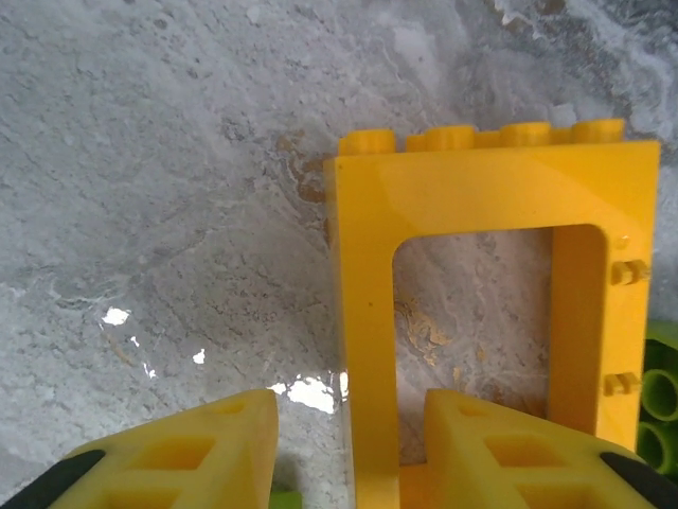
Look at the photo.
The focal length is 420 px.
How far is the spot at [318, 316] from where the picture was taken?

11.1 centimeters

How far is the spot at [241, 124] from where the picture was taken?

9.9 centimeters

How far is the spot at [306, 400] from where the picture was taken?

11.6 centimeters

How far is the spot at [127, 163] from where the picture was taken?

9.8 centimeters

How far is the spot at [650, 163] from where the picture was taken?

7.9 centimeters

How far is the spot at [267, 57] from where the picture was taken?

9.7 centimeters

